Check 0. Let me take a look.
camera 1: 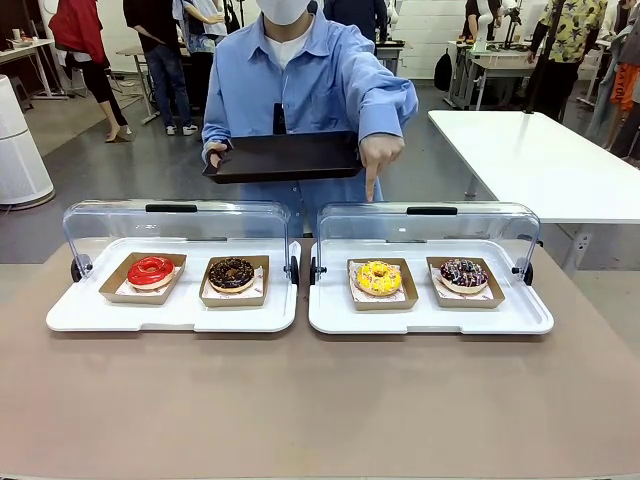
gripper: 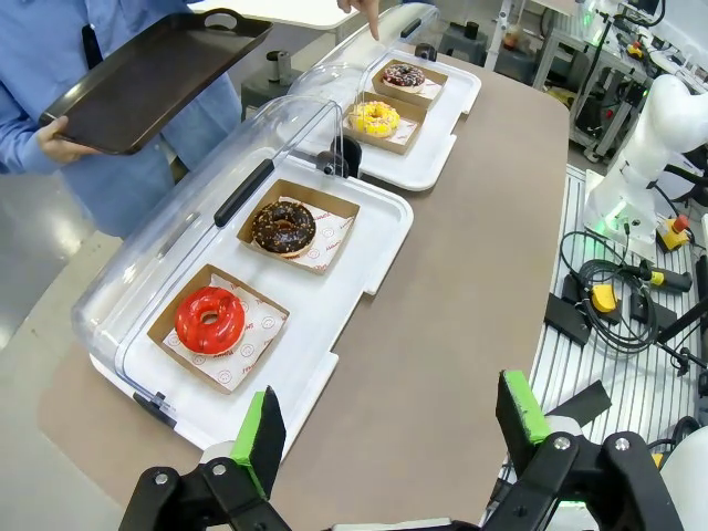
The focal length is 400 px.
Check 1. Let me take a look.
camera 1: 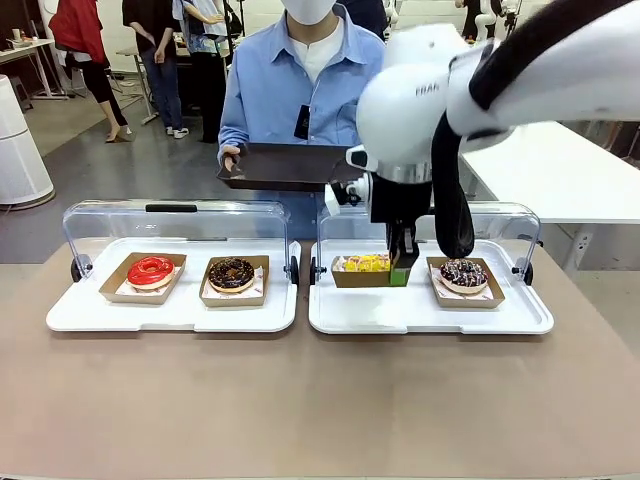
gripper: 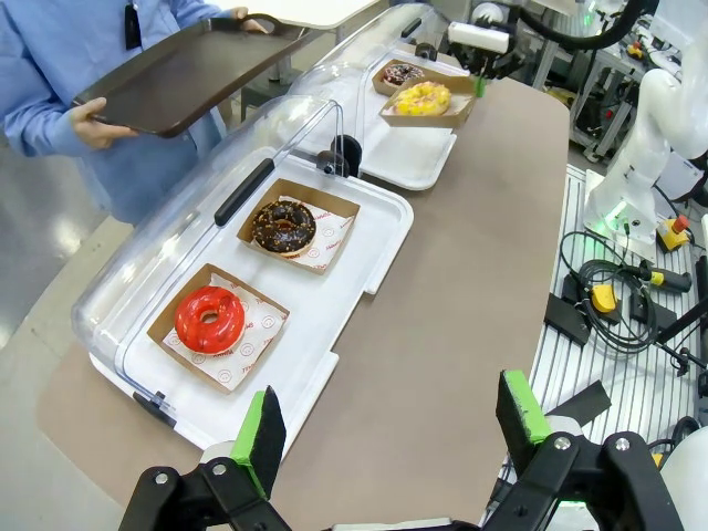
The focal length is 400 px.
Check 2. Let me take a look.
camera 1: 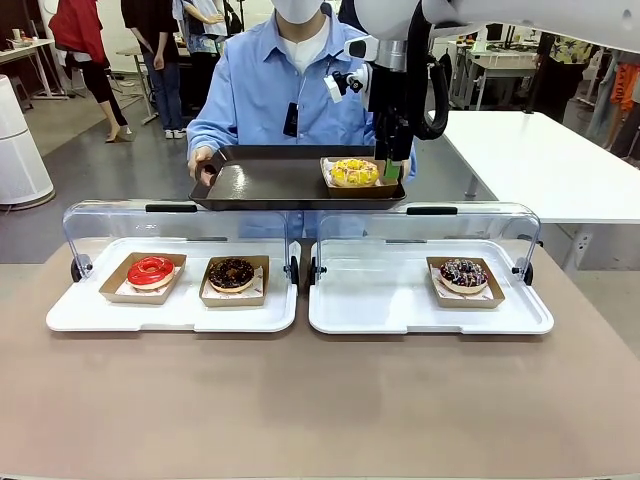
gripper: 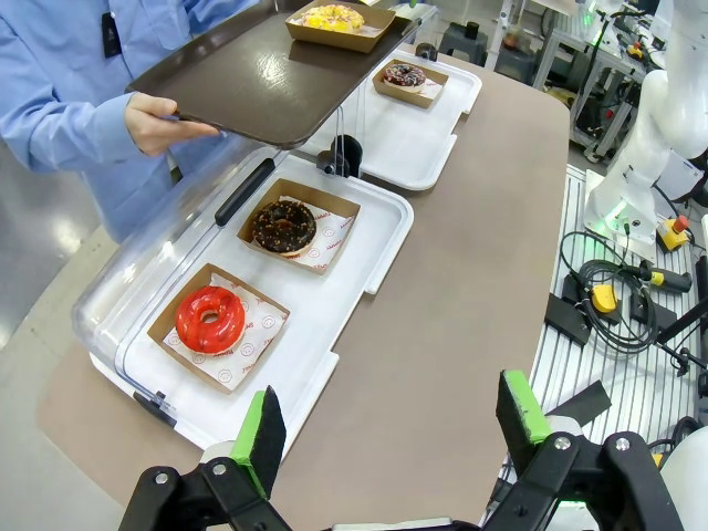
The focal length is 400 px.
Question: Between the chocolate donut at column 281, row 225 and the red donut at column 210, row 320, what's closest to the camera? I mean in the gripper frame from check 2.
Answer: the red donut

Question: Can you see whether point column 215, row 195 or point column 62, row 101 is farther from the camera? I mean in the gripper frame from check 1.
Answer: point column 62, row 101

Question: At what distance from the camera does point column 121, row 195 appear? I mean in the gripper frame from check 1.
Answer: approx. 64 centimetres

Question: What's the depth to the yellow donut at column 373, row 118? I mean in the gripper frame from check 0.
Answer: approx. 72 centimetres

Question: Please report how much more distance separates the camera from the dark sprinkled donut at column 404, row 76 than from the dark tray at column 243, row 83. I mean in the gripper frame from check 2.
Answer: approx. 33 centimetres

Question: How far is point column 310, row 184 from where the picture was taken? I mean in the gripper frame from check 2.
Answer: approx. 64 centimetres

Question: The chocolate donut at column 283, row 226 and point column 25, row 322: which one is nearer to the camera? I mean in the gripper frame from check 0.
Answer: the chocolate donut at column 283, row 226

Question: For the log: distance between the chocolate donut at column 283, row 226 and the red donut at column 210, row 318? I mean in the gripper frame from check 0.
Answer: approx. 17 centimetres

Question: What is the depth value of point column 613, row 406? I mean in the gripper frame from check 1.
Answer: approx. 62 centimetres

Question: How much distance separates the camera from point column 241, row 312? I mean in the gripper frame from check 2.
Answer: approx. 50 centimetres

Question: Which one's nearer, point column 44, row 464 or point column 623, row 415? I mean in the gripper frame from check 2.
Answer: point column 623, row 415

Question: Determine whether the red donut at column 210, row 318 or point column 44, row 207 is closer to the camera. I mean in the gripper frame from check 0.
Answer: the red donut at column 210, row 318

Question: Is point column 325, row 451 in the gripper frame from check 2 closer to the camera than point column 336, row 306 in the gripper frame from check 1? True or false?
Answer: true

